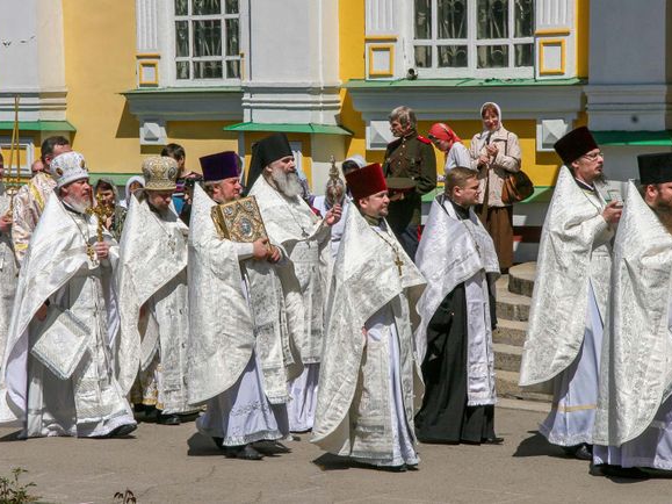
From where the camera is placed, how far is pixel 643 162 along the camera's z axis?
9.51 metres

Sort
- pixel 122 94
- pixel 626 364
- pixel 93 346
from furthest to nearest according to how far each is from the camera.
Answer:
pixel 122 94, pixel 93 346, pixel 626 364

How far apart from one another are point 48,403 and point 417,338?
246 centimetres

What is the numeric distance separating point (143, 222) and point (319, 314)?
1383 millimetres

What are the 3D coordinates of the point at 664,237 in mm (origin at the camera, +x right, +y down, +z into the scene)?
(1777, -78, 9434)

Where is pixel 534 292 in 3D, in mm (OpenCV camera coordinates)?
(1180, 238, 10363)

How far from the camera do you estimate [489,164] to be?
45.7ft

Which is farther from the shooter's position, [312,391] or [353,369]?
[312,391]

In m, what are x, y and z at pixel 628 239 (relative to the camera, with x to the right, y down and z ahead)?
(1.59, -0.07, 9.47)

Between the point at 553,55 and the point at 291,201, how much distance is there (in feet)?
13.9

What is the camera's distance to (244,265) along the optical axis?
1067cm

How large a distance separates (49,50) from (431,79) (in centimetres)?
502

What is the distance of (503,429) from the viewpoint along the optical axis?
11237mm

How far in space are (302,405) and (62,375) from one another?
1596mm

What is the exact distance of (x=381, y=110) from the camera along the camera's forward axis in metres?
15.9

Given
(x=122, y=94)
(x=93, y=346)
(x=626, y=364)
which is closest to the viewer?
(x=626, y=364)

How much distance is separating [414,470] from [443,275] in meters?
1.45

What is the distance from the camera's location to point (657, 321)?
9411 mm

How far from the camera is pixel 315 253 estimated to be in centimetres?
1166

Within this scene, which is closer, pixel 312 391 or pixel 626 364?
pixel 626 364

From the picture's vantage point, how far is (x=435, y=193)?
1517cm

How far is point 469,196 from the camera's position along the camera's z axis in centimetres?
1084

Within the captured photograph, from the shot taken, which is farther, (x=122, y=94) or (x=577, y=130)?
(x=122, y=94)
